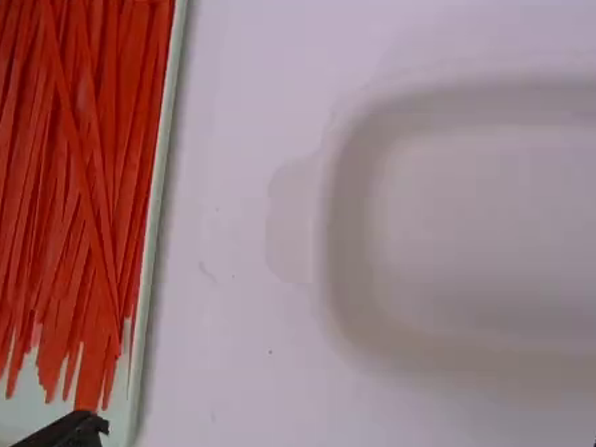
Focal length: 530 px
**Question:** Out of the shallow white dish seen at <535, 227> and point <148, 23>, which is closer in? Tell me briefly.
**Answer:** The shallow white dish seen at <535, 227> is closer.

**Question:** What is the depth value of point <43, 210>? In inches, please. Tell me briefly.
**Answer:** I'd say 13.8 inches.

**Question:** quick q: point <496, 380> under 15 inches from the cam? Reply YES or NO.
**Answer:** YES.

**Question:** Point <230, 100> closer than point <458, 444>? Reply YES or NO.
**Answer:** NO.

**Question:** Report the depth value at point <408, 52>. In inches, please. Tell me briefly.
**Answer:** Roughly 11.0 inches from the viewpoint.

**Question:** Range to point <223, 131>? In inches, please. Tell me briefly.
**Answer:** I'd estimate 12.4 inches.

